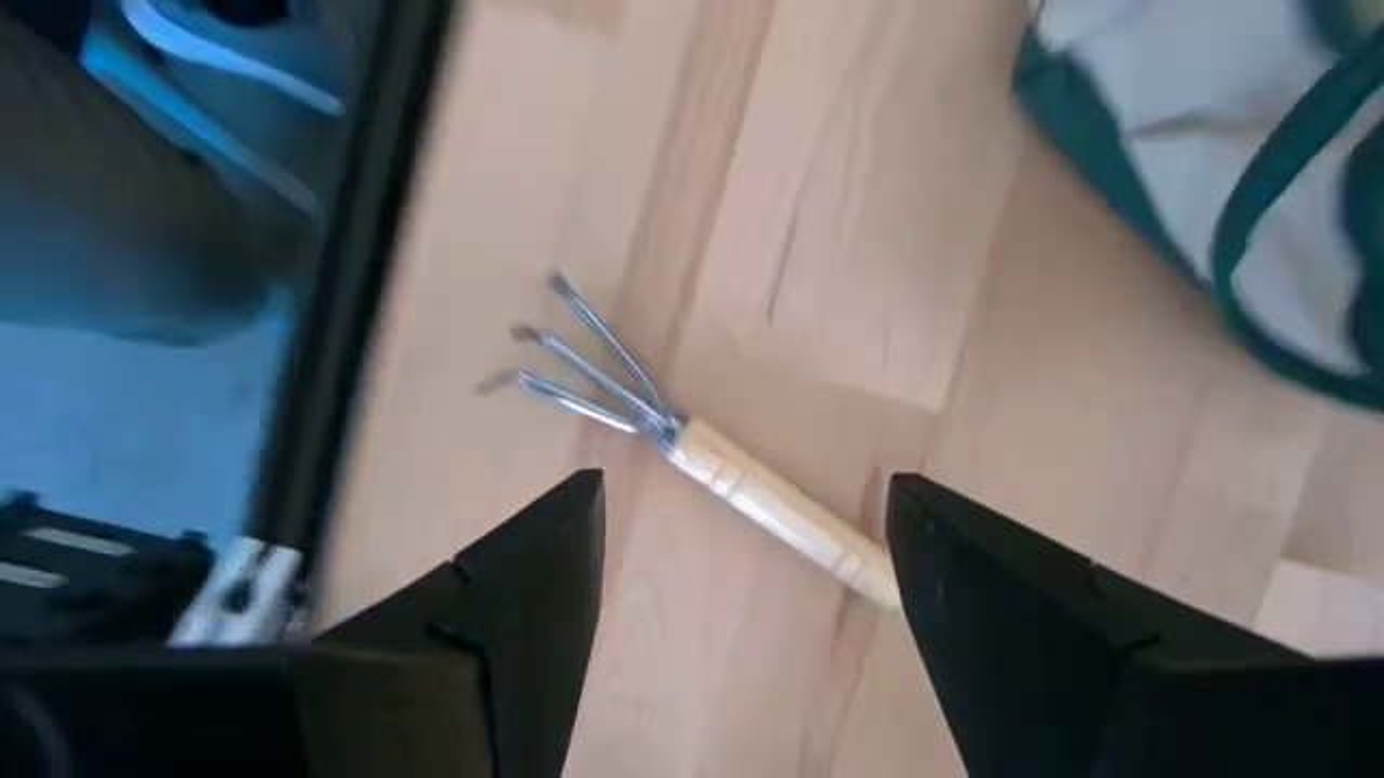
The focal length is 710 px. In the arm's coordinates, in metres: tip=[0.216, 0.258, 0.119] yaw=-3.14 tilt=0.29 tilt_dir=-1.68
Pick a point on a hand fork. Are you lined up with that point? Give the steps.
Hand fork: at (693, 441)
Where the gripper would land: (707, 412)
Gap right in the image ~ -0.005 m
Gap up in the image ~ -0.009 m
Image right, in the arm's axes = (cos(yaw), sin(yaw)) = (cos(-3.14), sin(-3.14)) = (-1.000, -0.002)
Image up, in the arm's axes = (-sin(yaw), cos(yaw)) = (0.002, -1.000)
Move = gap right * image right + gap up * image up = -0.005 * (-1.000, -0.002) + (-0.009) * (0.002, -1.000) = (0.005, 0.009) m
New position = tip + move = (0.216, 0.258) + (0.005, 0.009) = (0.221, 0.267) m
Distance to move = sqrt(0.005**2 + 0.009**2) = 0.010 m
Lined up (within 0.02 m)? 0.010 < 0.02, so yes
